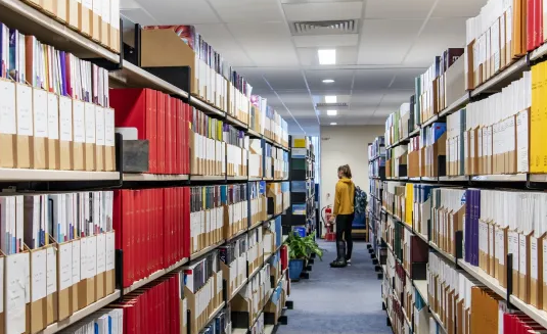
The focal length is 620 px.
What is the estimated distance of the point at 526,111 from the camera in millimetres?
1964

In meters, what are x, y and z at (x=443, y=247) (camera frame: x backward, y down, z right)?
(-3.41, 0.44, 0.92)

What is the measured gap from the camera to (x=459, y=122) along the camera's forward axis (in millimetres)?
3044

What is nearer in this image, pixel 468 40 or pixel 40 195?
pixel 40 195

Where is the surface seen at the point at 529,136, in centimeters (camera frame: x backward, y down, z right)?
(-195, -10, 79)

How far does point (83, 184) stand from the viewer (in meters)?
2.23

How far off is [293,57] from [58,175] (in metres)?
5.93

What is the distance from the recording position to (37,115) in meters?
1.52

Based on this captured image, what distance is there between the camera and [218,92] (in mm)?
3674

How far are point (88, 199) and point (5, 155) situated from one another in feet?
1.61

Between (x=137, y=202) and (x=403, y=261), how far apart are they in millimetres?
3518

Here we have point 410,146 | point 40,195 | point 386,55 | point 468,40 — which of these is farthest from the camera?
point 386,55

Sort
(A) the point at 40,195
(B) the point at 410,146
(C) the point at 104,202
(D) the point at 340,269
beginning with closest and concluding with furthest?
(A) the point at 40,195
(C) the point at 104,202
(B) the point at 410,146
(D) the point at 340,269

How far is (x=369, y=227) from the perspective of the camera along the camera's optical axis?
44.6ft

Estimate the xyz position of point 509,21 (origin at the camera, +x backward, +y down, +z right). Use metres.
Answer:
(-2.17, -0.50, 0.82)

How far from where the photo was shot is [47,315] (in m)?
1.55

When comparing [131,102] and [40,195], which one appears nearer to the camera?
[40,195]

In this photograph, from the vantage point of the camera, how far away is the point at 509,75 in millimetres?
2273

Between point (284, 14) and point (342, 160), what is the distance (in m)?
11.9

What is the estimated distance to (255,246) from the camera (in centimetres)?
505

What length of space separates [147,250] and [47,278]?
79 centimetres

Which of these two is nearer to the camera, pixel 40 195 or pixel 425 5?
pixel 40 195

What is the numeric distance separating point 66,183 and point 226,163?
1749 mm
